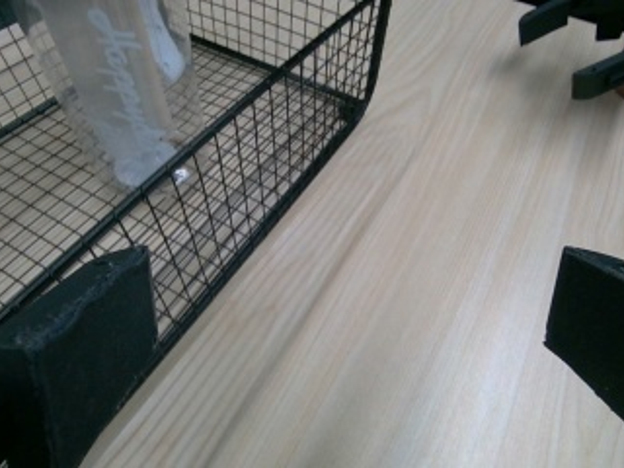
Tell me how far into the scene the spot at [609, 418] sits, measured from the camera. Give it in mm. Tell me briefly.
About 206 mm.

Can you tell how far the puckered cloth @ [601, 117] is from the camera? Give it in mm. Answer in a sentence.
This image doesn't seem to have a puckered cloth in it.

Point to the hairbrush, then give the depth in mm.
The camera can't see the hairbrush from here.

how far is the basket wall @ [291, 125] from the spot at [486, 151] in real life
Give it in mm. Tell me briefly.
Approximately 149 mm.

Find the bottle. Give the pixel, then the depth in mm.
[123, 88], 199 mm

